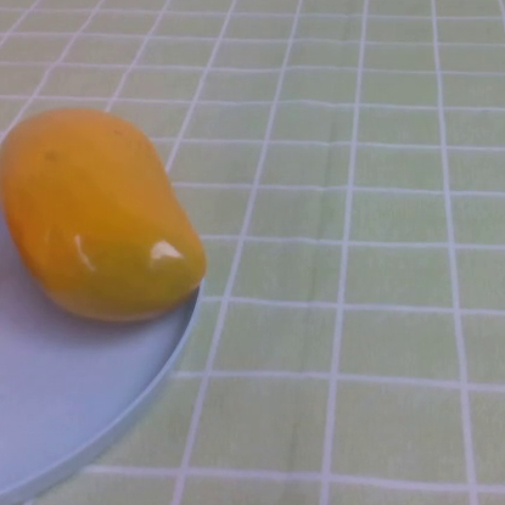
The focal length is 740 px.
To slide the mango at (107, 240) toward the centre of the photo, which side of it should you push on, left or right?

Left.

Compared with the spot now at the image centre, does the white plate at (48, 383) slip out of the picture earlier or later when the camera turns left?

Later.

Where should a highlight box go to cover the white plate at (48, 383), right or left?

Left.

